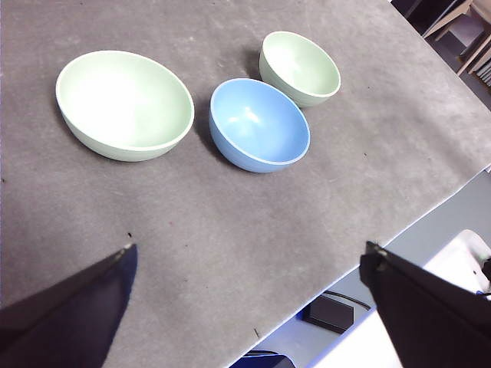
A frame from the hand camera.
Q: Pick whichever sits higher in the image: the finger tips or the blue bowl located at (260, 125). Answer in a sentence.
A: The blue bowl located at (260, 125) is higher in the image.
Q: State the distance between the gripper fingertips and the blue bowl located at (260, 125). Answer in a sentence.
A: The blue bowl located at (260, 125) is located 378 mm from the end effector's fingertips.
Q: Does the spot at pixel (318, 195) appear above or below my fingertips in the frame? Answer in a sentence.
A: In the frame, the spot at pixel (318, 195) is above the fingertips.
